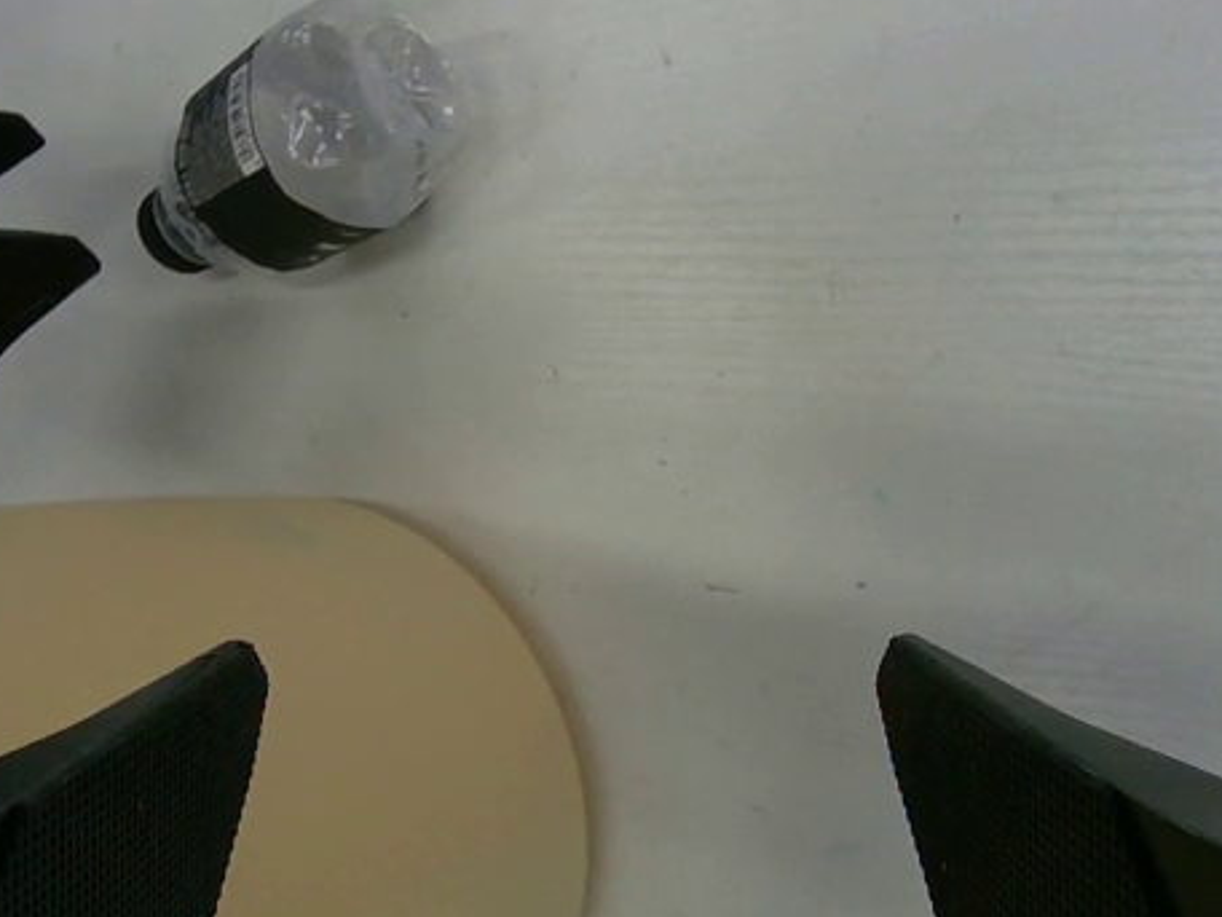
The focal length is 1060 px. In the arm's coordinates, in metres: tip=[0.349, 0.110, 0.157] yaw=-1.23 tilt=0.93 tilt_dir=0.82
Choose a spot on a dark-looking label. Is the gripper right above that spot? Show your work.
Dark-looking label: pixel (229, 186)
Spot straight below the gripper: (874, 537)
Error right in the picture ≈ -0.171 m
Error up in the picture ≈ 0.097 m
Picture right, in the arm's axes = (cos(yaw), sin(yaw)) = (cos(-1.23), sin(-1.23)) = (0.334, -0.942)
Picture up, in the arm's axes = (-sin(yaw), cos(yaw)) = (0.942, 0.334)
Move = error right * picture right + error up * picture up = -0.171 * (0.334, -0.942) + 0.097 * (0.942, 0.334) = (0.034, 0.193) m
Goal = tip + move = (0.349, 0.110) + (0.034, 0.193) = (0.383, 0.303) m
Distance to move = sqrt(0.034^2 + 0.193^2) = 0.196 m
Lined up (within 0.02 m)? 0.196 >= 0.02, so no
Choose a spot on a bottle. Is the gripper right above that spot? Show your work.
Bottle: pixel (325, 132)
Spot straight below the gripper: (874, 537)
Error right in the picture ≈ -0.130 m
Error up in the picture ≈ 0.106 m
Picture right, in the arm's axes = (cos(yaw), sin(yaw)) = (cos(-1.23), sin(-1.23)) = (0.334, -0.942)
Picture up, in the arm's axes = (-sin(yaw), cos(yaw)) = (0.942, 0.334)
Move = error right * picture right + error up * picture up = -0.130 * (0.334, -0.942) + 0.106 * (0.942, 0.334) = (0.056, 0.158) m
Goal = tip + move = (0.349, 0.110) + (0.056, 0.158) = (0.405, 0.268) m
Distance to move = sqrt(0.056^2 + 0.158^2) = 0.168 m
Lined up (within 0.02 m)? 0.168 >= 0.02, so no
